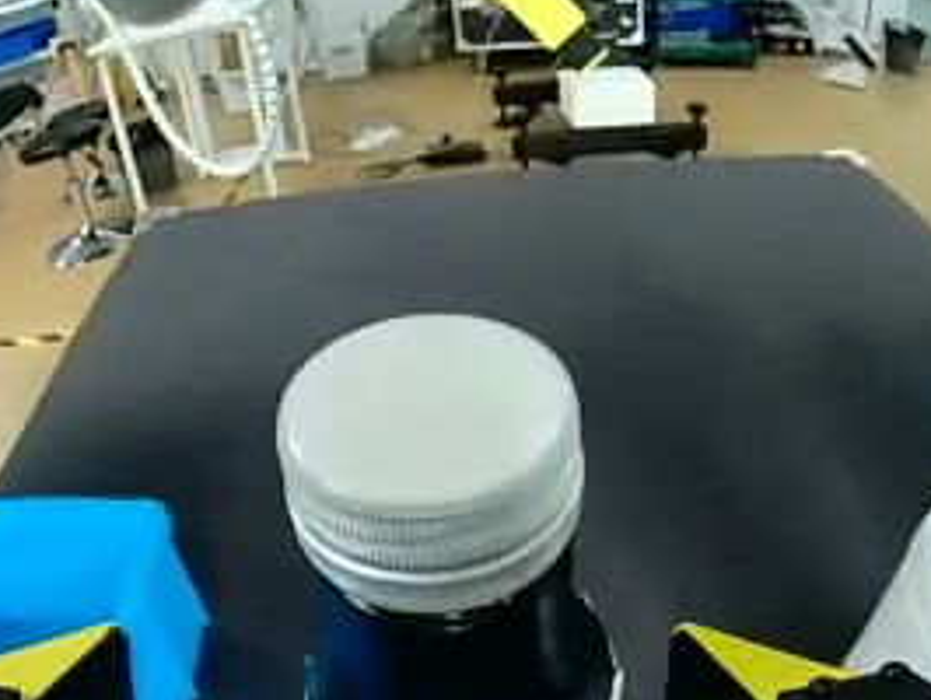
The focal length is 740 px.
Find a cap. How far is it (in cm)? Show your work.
Pixel: (428, 428)
Edges: (281, 463), (582, 463)
Size in pixels = 582 - 281 = 301 px
Real size: about 3.6 cm
Depth = focal length * real size / size in pixels = 740 * 3.6 / 301 = 8.9 cm
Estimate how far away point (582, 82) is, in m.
2.33
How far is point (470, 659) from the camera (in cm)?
9.7
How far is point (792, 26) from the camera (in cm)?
357.2
